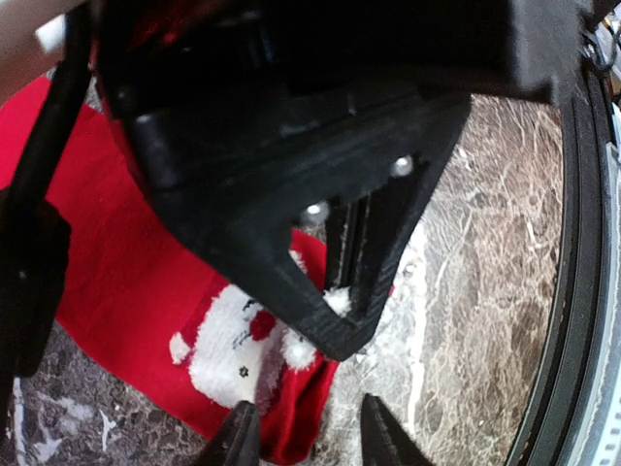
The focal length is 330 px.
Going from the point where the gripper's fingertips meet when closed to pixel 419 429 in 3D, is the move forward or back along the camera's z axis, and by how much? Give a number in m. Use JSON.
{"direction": "forward", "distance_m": 0.028}

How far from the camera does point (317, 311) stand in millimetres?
71

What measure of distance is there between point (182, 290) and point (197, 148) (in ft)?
0.30

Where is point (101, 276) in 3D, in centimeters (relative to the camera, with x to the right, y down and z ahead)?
(-7.6, 1.6, 11.0)

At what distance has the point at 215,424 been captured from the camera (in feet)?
0.33

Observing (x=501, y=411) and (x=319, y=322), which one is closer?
(x=319, y=322)

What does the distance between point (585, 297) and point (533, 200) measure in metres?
0.07

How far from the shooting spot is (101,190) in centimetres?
12.0

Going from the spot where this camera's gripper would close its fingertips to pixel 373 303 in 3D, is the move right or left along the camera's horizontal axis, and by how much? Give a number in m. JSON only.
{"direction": "right", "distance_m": 0.017}

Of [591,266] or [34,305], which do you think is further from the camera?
[591,266]

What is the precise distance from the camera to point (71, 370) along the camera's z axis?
0.10 metres

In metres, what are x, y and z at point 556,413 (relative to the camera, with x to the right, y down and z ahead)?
(0.139, 0.098, 0.128)

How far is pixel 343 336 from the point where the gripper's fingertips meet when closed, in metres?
0.03

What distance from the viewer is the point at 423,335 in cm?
12.8

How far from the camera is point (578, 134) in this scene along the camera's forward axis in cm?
17.9

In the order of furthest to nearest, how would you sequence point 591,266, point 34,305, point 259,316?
point 591,266 → point 259,316 → point 34,305

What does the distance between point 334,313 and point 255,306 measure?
4.5 cm

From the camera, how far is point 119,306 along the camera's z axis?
0.354 ft

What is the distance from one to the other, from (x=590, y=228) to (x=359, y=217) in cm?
18.8

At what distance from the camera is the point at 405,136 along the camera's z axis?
2.08 inches

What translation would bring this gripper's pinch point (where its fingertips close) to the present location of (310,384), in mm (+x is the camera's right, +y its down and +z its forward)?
(1, -5, 6)

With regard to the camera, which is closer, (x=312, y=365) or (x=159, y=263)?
(x=312, y=365)

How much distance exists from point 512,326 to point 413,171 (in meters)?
0.12

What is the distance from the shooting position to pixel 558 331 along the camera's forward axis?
139mm

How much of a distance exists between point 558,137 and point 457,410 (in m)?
0.18

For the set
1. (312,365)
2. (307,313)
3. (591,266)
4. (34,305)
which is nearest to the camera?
(34,305)

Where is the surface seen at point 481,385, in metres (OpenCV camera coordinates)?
(0.082, 0.069, 0.126)
